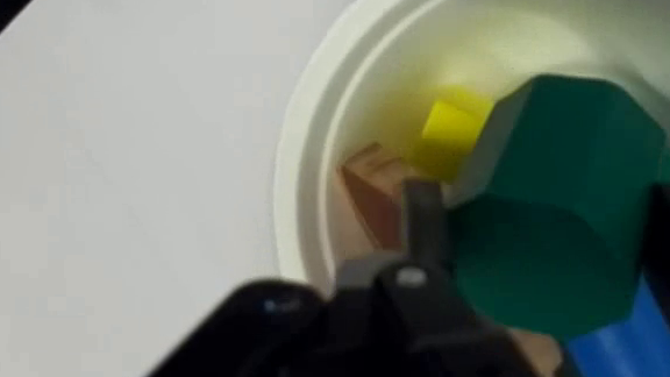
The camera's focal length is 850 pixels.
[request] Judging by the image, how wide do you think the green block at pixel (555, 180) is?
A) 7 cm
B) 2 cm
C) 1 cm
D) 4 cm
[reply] D
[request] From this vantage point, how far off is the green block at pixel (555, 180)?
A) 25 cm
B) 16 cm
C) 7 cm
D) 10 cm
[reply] B
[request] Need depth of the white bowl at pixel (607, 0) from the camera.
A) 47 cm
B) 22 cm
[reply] B
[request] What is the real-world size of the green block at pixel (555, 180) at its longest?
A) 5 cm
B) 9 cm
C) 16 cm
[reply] A
